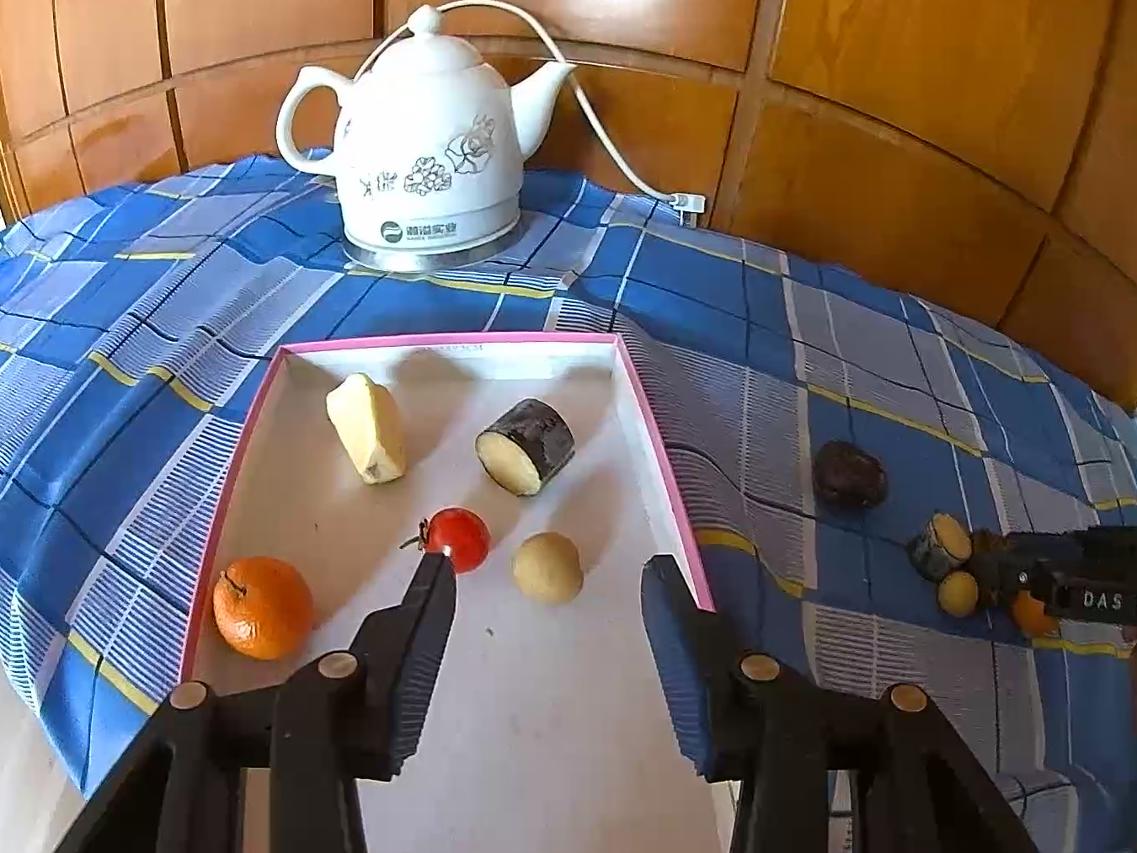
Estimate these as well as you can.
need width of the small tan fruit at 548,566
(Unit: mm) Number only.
25
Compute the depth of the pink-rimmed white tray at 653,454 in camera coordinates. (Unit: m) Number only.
0.22
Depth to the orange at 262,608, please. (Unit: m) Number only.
0.15
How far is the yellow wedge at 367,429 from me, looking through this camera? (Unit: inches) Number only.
8
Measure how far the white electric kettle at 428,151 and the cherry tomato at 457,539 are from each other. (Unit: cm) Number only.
26
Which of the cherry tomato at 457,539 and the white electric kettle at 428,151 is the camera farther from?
white electric kettle
